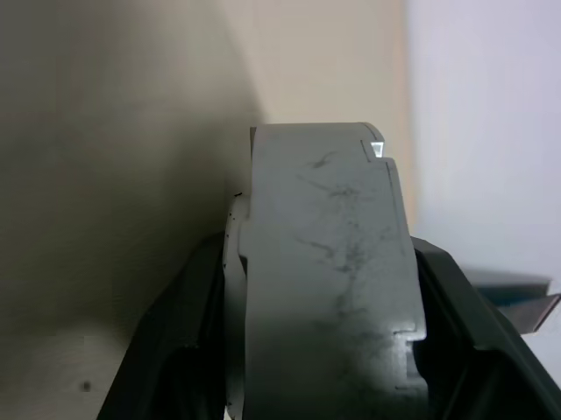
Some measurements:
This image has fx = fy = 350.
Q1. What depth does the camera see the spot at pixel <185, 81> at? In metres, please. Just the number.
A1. 0.097

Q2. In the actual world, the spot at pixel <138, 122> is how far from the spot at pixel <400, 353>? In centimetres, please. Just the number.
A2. 7.6

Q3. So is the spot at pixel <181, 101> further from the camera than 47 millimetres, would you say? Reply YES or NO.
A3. YES

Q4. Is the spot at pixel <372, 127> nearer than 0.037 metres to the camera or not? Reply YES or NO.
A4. NO

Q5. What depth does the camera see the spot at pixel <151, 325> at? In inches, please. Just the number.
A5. 2.4

